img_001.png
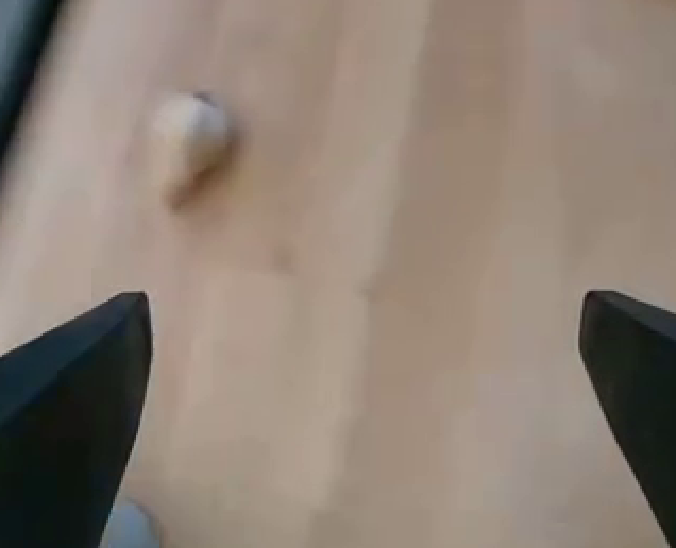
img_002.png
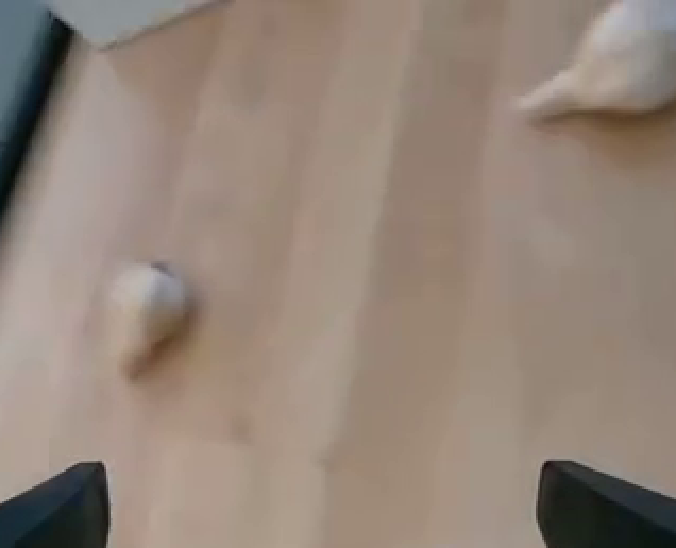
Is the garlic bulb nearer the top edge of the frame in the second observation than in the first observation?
No
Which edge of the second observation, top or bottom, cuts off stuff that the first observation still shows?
Bottom
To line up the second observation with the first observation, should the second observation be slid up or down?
Up
